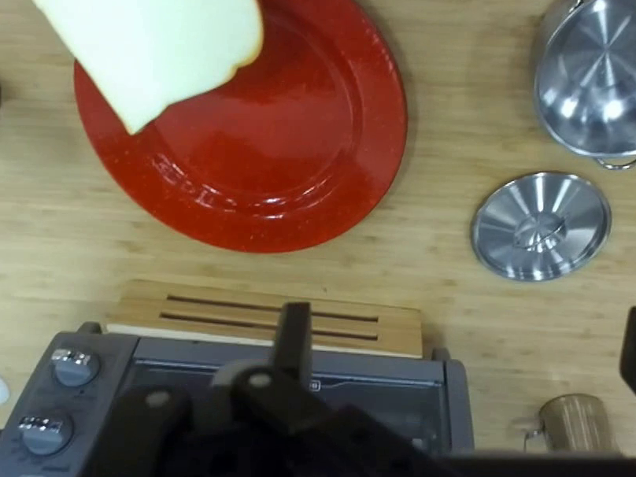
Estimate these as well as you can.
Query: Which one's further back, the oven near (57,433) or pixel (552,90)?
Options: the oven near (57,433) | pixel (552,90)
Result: the oven near (57,433)
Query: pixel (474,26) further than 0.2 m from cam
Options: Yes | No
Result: Yes
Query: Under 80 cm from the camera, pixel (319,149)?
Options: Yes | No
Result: Yes
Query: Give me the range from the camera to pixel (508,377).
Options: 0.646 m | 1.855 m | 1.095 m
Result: 0.646 m
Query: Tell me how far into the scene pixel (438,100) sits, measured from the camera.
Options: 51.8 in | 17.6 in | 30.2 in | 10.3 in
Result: 17.6 in
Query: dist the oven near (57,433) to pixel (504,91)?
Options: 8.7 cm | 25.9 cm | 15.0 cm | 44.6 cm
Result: 44.6 cm
